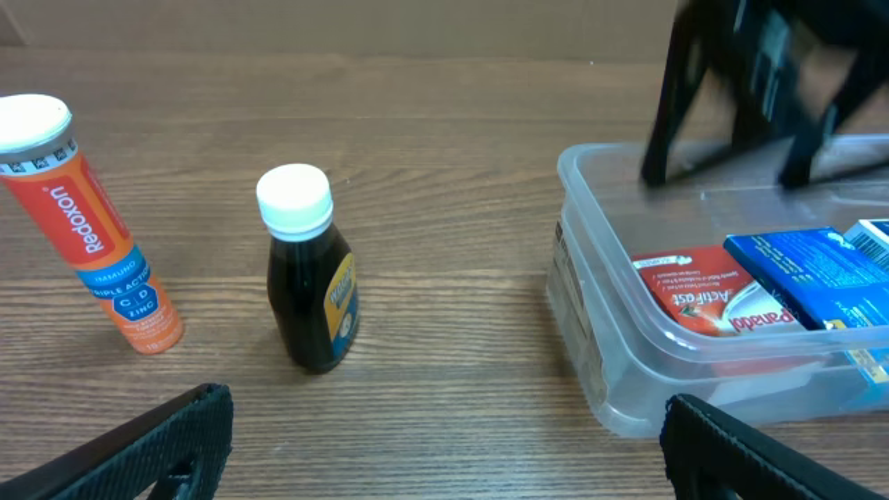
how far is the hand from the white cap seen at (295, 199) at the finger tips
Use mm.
Around 117 mm, I'd say.
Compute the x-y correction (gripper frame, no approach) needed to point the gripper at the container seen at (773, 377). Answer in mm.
You'd move 143 mm right and 62 mm down.
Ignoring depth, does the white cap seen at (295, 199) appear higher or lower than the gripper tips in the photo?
The white cap seen at (295, 199) is higher in the photo.
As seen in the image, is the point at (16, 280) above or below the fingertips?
The point at (16, 280) appears above the fingertips in the image.
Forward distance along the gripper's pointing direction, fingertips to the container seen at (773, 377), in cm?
The container seen at (773, 377): 8.0 cm.
